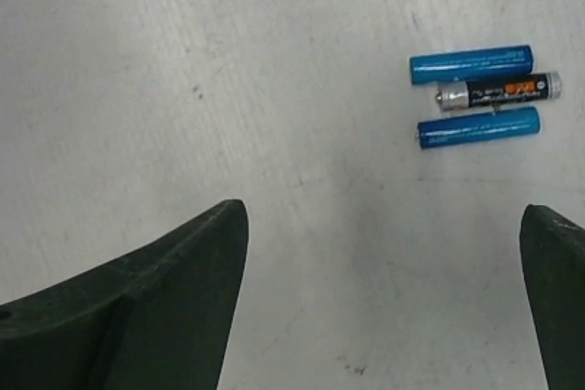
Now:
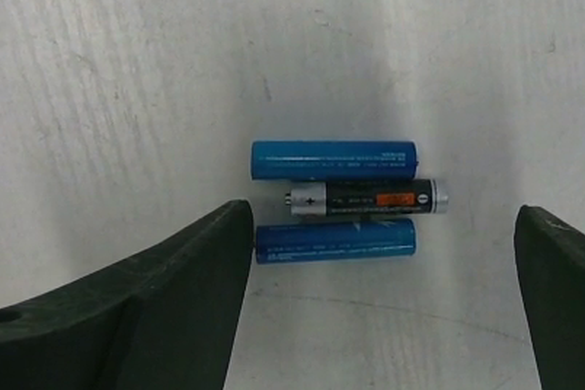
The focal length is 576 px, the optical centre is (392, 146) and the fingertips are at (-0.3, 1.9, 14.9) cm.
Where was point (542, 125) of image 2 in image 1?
out of view
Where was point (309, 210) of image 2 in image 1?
[456, 103]
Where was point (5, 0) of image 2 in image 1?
out of view
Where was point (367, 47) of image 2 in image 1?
out of view
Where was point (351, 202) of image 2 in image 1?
[487, 93]
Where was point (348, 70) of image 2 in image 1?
out of view
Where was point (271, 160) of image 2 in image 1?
[424, 69]
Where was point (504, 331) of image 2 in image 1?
out of view
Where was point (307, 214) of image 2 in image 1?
[455, 106]
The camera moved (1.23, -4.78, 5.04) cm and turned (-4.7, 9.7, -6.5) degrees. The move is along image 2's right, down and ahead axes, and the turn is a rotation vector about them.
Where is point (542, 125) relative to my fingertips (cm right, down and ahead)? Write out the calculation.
In image 1: out of view, so can't triangulate
Estimated depth ≈ 16.3 cm
Right of the camera = (x - centre x) · depth / focal length = (542 - 392) · 16.3 / 576 = 4.2 cm
Down from the camera = (y - centre y) · depth / focal length = (125 - 146) · 16.3 / 576 = -0.6 cm
Offset = (right, down, depth) - fingertips = (4.2, -0.6, 16.3) - (-0.3, 1.9, 14.9) = (4.5, -2.5, 1.4) cm
Between the fingers? no
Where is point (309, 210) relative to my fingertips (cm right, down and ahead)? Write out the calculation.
In image 1: (456, 103)
Lens distortion: small
With the camera's turn undone = (456, 103) rotated by (4.7, -9.7, 6.5) degrees = (366, 57)
Disparity in y = 57 - 210 = -153 px
Pixels from centre = 57 - 146 = -89 px
Depth = (focal length · move down - pixels from centre · move ahead) / disparity = (576 · (-4.78) - (-89) · 5.04) / (-153) = (-2753.28 - (-448.56)) / (-153) = -2304.72 / (-153) = 15.1 cm
Right of the camera = (x - centre x) · depth / focal length = (309 - 392) · 15.1 / 576 = -2.2 cm
Down from the camera = (y - centre y) · depth / focal length = (210 - 146) · 15.1 / 576 = 1.7 cm
Offset = (right, down, depth) - fingertips = (-2.2, 1.7, 15.1) - (-0.3, 1.9, 14.9) = (-1.9, -0.2, 0.2) cm
Between the fingers? yes
